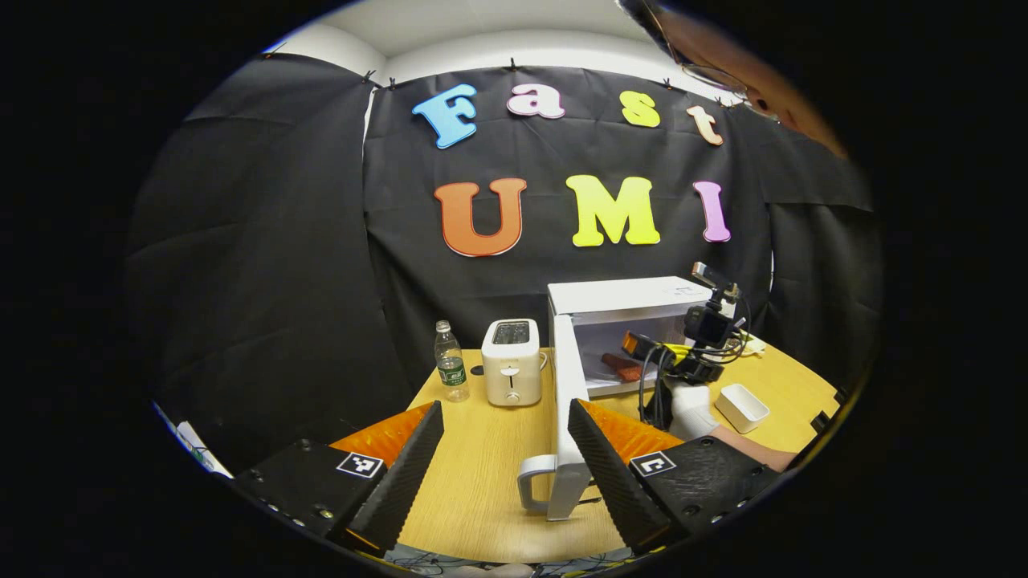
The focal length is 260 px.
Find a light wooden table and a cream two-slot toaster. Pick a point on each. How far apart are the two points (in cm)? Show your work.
Light wooden table: pixel (482, 482), depth ≈ 30.2 cm
Cream two-slot toaster: pixel (512, 361), depth ≈ 48.1 cm
Offset across the image ≈ 19.9 cm
Depth offset = 48.1 − 30.2 = 17.9 cm
Distance = √(offset across the image² + depth offset²) = √(19.9² + 17.9²) = 26.8 cm
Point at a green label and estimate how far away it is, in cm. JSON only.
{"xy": [450, 361], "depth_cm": 50.8}
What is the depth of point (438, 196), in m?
0.78
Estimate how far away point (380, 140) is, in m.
0.70
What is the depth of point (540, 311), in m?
0.85
